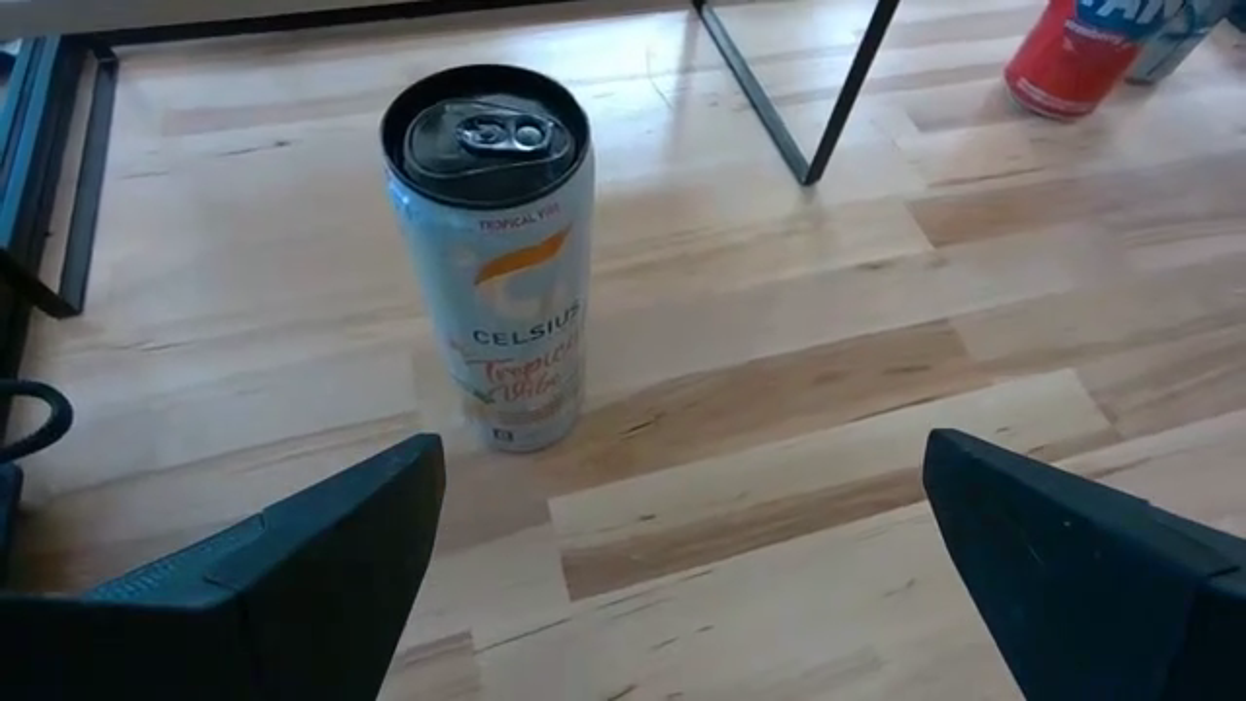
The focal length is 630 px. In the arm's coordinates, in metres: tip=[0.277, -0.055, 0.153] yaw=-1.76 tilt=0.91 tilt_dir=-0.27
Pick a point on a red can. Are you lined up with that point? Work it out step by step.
Red can: at (1075, 57)
Where the gripper would land if lowered vertically: (612, 623)
Offset right in the image ≈ 0.286 m
Offset up in the image ≈ 0.328 m
Image right, in the arm's axes = (cos(yaw), sin(yaw)) = (cos(-1.76), sin(-1.76)) = (-0.188, -0.982)
Image up, in the arm's axes = (-sin(yaw), cos(yaw)) = (0.982, -0.188)
Move = offset right × image right + offset up × image up = 0.286 × (-0.188, -0.982) + 0.328 × (0.982, -0.188) = (0.268, -0.343) m
Target = tip + move = (0.277, -0.055) + (0.268, -0.343) = (0.545, -0.398) m
Distance to move = √(0.268² + (-0.343)²) = 0.435 m
Lined up (within 0.02 m)? 0.435 ≥ 0.02, so no
